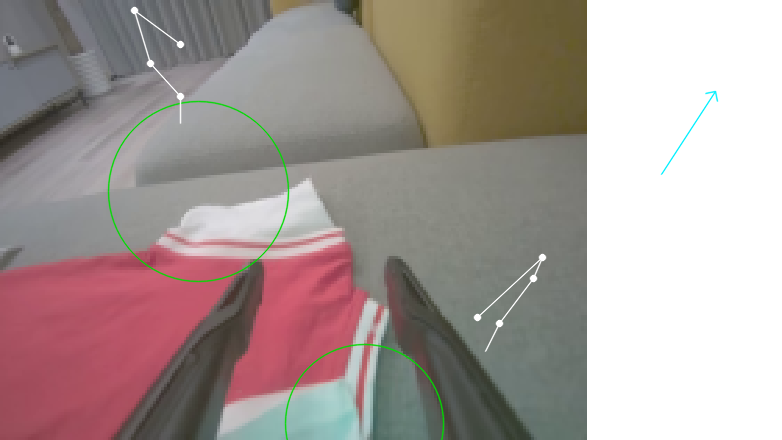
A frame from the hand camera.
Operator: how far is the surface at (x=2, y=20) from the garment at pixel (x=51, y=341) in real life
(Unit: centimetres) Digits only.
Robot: 350.6
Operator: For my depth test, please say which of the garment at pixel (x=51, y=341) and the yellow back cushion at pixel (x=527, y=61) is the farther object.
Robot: yellow back cushion
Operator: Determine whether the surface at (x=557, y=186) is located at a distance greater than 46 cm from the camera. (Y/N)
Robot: N
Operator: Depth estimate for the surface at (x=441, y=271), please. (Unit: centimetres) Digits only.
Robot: 19.1
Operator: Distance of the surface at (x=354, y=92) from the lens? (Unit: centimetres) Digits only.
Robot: 60.1
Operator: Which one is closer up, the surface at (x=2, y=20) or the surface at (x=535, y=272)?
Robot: surface at (x=535, y=272)
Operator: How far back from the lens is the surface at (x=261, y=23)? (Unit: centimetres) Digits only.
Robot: 328.0
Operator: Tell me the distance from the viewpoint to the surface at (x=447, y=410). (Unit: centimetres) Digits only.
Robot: 5.6
